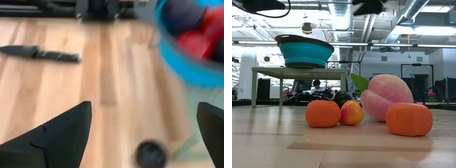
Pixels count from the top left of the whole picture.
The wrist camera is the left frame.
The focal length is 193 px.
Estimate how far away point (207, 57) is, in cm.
25.7
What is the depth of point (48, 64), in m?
0.46
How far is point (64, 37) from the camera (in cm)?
51.7
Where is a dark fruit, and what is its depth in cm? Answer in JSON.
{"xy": [150, 156], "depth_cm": 31.3}
